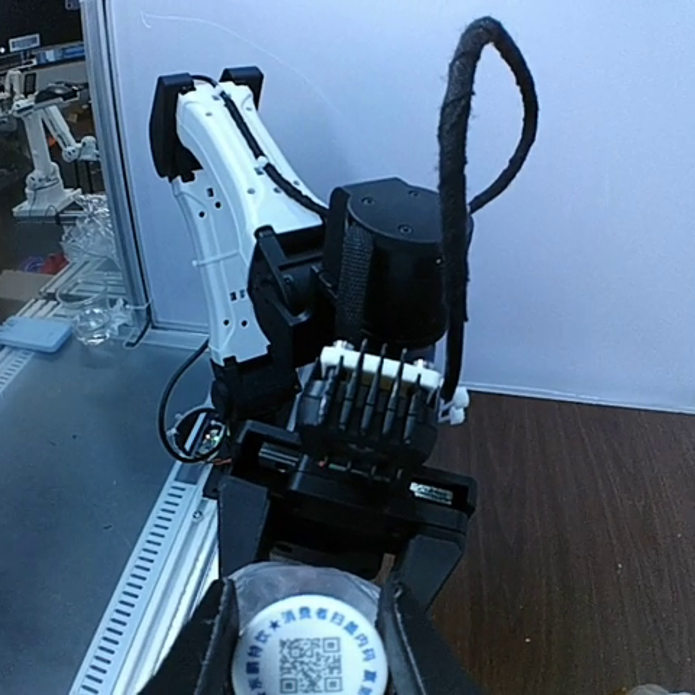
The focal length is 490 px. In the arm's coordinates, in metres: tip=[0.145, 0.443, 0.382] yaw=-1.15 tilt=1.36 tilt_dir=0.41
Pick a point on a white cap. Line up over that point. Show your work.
White cap: pixel (310, 643)
Spot straight below the gripper: (308, 607)
Error right in the picture ≈ 0.000 m
Error up in the picture ≈ -0.011 m
Picture right, in the arm's axes = (cos(yaw), sin(yaw)) = (cos(-1.15), sin(-1.15)) = (0.408, -0.913)
Picture up, in the arm's axes = (-sin(yaw), cos(yaw)) = (0.913, 0.408)
Move = error right × picture right + error up × picture up = 0.000 × (0.408, -0.913) + (-0.011) × (0.913, 0.408) = (-0.010, -0.004) m
Goal = tip + move = (0.145, 0.443) + (-0.010, -0.004) = (0.135, 0.439) m
Length of the move = √((-0.010)² + (-0.004)²) = 0.011 m
Already lined up (within 0.02 m)? 0.011 < 0.02, so yes
